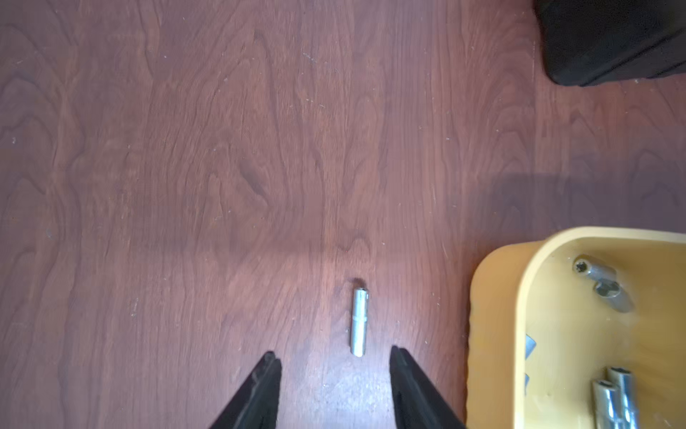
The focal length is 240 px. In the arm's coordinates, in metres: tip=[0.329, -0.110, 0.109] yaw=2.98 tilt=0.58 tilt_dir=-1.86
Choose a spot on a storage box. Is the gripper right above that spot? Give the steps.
Storage box: at (493, 315)
Going straight down, the gripper lands at: (329, 298)
Offset right in the picture ≈ 0.109 m
Offset up in the picture ≈ -0.004 m
Picture right, in the arm's axes = (cos(yaw), sin(yaw)) = (cos(2.98), sin(2.98)) = (-0.987, 0.161)
Picture up, in the arm's axes = (-sin(yaw), cos(yaw)) = (-0.161, -0.987)
Move = offset right * picture right + offset up * picture up = 0.109 * (-0.987, 0.161) + (-0.004) * (-0.161, -0.987) = (-0.107, 0.021) m
Target = tip + move = (0.329, -0.110) + (-0.107, 0.021) = (0.222, -0.089) m
Distance to move = sqrt((-0.107)^2 + 0.021^2) = 0.109 m
Lined up (within 0.02 m)? 0.109 >= 0.02, so no
